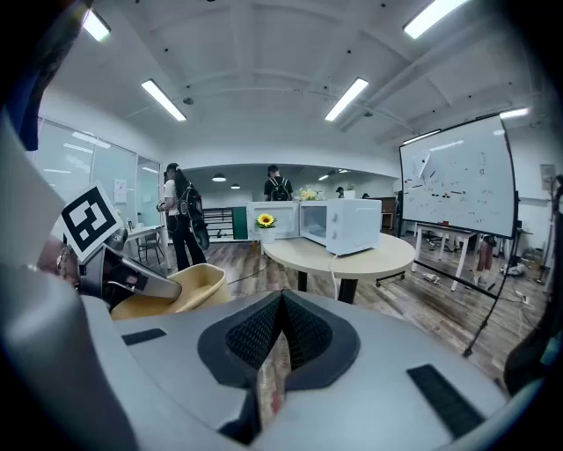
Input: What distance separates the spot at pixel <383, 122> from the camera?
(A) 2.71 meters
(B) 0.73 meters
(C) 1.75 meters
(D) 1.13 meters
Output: (A) 2.71 meters
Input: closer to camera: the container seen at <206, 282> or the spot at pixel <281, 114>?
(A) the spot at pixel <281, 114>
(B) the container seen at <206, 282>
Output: (B) the container seen at <206, 282>
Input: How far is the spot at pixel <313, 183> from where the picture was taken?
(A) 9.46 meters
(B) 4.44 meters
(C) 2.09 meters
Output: (B) 4.44 meters
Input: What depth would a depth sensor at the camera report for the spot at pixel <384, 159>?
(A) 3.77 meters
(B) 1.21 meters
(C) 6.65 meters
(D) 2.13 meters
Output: (A) 3.77 meters
